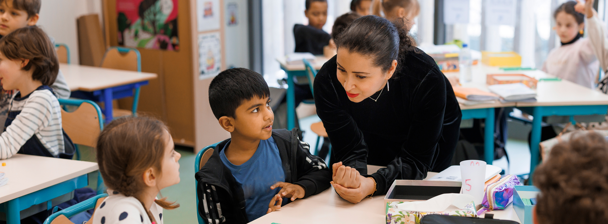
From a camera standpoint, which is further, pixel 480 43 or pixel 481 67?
pixel 480 43

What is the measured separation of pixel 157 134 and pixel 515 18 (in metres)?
3.71

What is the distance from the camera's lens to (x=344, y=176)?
4.20 ft

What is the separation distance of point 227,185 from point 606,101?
2193mm

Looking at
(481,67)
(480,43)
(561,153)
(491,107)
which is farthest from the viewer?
(480,43)

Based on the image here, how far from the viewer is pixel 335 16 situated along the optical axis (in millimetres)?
4746

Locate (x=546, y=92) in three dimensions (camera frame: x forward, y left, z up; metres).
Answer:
(2.82, -1.42, 0.12)

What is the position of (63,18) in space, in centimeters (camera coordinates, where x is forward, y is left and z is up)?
(420, 209, 81)

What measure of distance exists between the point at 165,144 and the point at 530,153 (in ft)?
7.57

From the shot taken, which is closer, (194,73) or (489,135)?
(489,135)

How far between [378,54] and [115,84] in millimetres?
2378

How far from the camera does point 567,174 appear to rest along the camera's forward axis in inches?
26.5

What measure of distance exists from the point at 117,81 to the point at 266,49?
220cm

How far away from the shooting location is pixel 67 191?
161 centimetres

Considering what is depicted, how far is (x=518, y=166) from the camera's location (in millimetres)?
3467

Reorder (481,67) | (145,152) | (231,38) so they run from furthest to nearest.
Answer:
(231,38) > (481,67) > (145,152)

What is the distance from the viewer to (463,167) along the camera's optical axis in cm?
121

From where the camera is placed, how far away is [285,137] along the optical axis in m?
1.52

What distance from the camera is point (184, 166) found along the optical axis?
11.8ft

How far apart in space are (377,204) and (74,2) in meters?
3.89

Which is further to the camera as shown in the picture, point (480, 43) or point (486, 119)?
point (480, 43)

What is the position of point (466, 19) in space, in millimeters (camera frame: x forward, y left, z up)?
(4301, -1446, 821)

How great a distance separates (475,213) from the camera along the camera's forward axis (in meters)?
1.05
